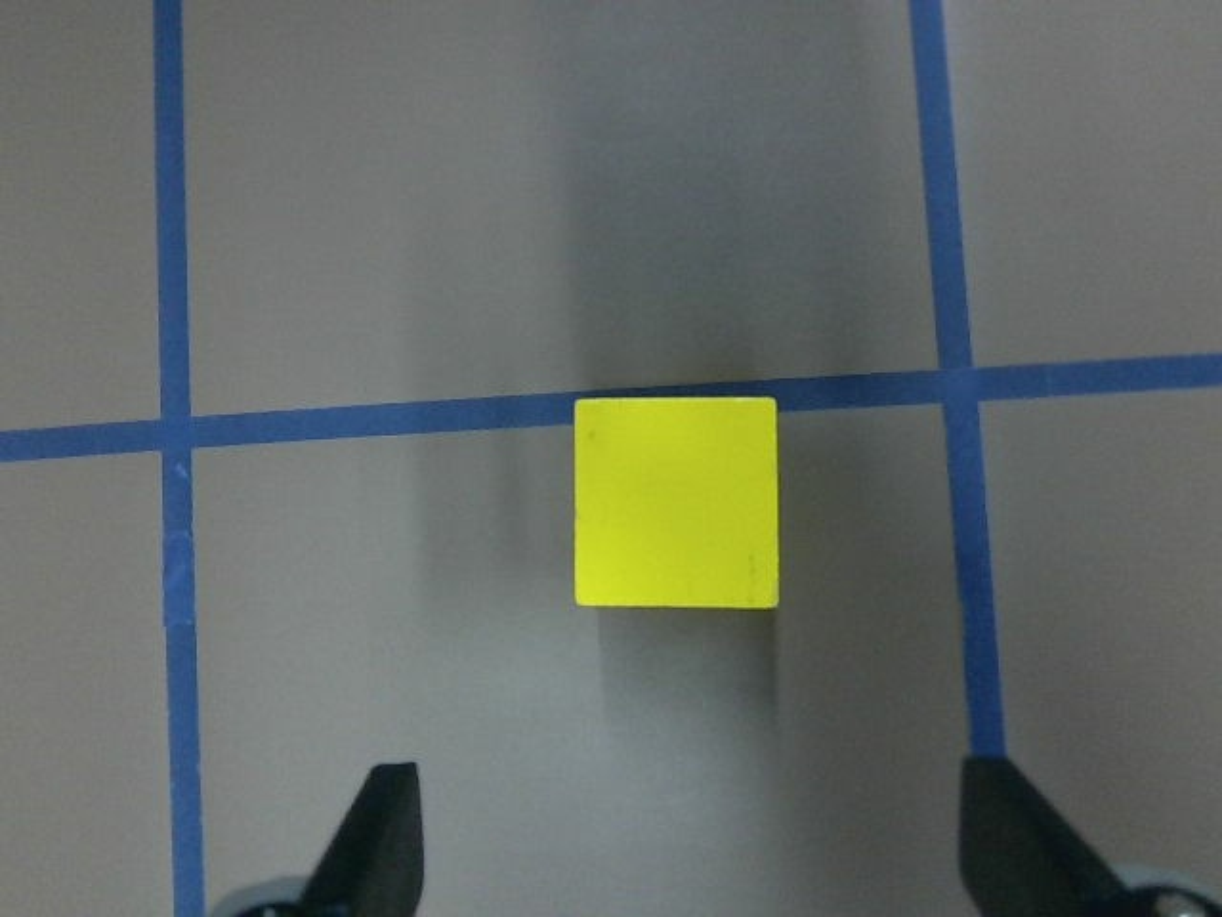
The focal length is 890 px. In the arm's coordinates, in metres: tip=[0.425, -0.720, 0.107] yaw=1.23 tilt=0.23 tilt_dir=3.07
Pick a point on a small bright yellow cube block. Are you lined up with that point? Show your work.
Small bright yellow cube block: pixel (676, 472)
Going straight down, the gripper lands at: (684, 693)
Gap right in the picture ≈ 0.000 m
Gap up in the picture ≈ 0.062 m
Picture right, in the arm's axes = (cos(yaw), sin(yaw)) = (cos(1.23), sin(1.23)) = (0.334, 0.942)
Picture up, in the arm's axes = (-sin(yaw), cos(yaw)) = (-0.942, 0.334)
Move = gap right * picture right + gap up * picture up = 0.000 * (0.334, 0.942) + 0.062 * (-0.942, 0.334) = (-0.058, 0.021) m
New position = tip + move = (0.425, -0.720) + (-0.058, 0.021) = (0.367, -0.699) m
Distance to move = sqrt((-0.058)^2 + 0.021^2) = 0.062 m
Lined up (within 0.02 m)? 0.062 >= 0.02, so no
